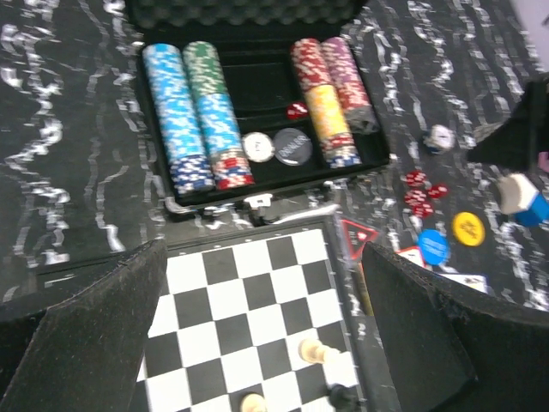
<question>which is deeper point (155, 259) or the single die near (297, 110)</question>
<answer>The single die near (297, 110)</answer>
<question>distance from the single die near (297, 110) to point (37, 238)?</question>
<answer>325 millimeters</answer>
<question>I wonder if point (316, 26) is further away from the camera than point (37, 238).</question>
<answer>Yes</answer>
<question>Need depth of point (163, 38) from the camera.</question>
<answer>380 millimeters</answer>
